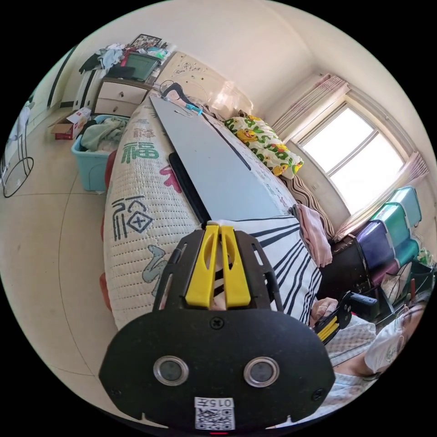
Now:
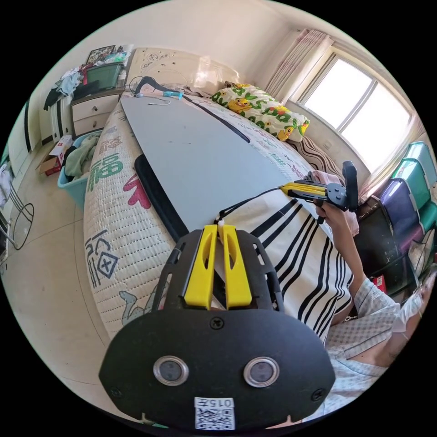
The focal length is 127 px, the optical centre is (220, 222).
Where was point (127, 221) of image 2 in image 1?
[163, 195]
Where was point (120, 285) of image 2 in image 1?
[151, 240]
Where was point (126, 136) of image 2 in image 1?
[158, 132]
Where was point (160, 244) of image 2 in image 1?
[188, 219]
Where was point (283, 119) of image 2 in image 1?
[281, 156]
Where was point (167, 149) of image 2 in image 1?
[194, 156]
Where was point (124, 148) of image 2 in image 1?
[158, 141]
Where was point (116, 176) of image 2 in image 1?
[153, 160]
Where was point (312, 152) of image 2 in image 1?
[300, 190]
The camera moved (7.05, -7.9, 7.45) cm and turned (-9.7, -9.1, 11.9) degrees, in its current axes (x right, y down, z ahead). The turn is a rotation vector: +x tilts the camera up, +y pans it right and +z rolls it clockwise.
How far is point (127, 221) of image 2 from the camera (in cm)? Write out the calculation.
In image 1: (163, 195)
Lens distortion: too large to triangulate
Depth ≈ 19.6 cm
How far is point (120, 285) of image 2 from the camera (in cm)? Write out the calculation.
In image 1: (151, 240)
Lens distortion: too large to triangulate
Depth ≈ 14.2 cm
